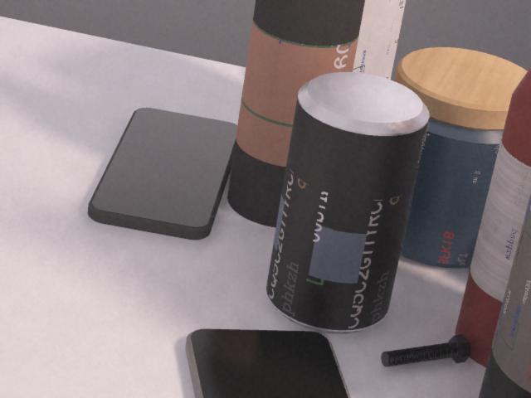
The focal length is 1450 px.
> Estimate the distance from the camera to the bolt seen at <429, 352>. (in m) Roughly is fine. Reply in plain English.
The distance between the lens and the bolt seen at <429, 352> is 0.73 m.
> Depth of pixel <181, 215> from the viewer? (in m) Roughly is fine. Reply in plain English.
Pixel <181, 215> lies at roughly 0.82 m from the camera.
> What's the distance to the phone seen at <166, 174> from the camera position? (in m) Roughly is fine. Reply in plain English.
The phone seen at <166, 174> has a depth from the camera of 0.86 m.
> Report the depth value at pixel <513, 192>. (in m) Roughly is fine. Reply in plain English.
The photo places pixel <513, 192> at a depth of 0.70 m.
